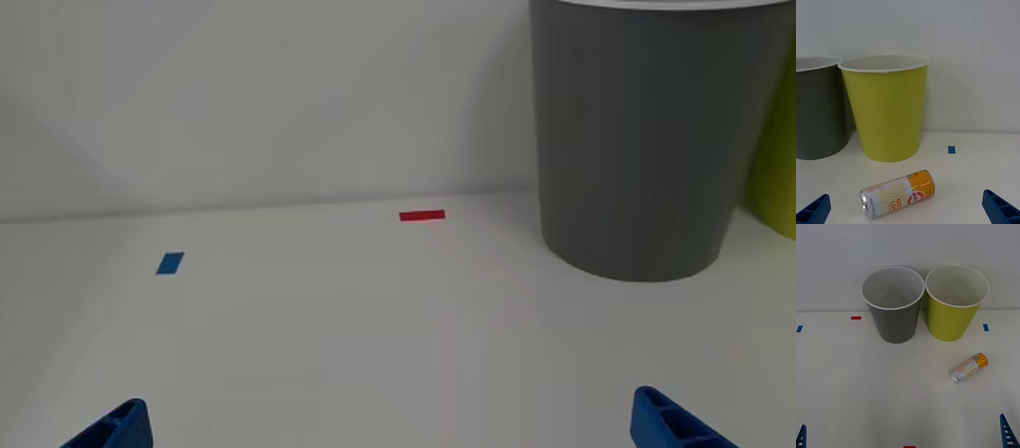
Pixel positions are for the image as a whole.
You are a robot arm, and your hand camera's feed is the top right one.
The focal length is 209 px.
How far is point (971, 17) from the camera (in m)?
0.496
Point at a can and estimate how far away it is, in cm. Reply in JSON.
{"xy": [898, 194], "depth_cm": 36.6}
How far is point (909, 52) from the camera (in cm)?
55.4
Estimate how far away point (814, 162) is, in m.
0.529
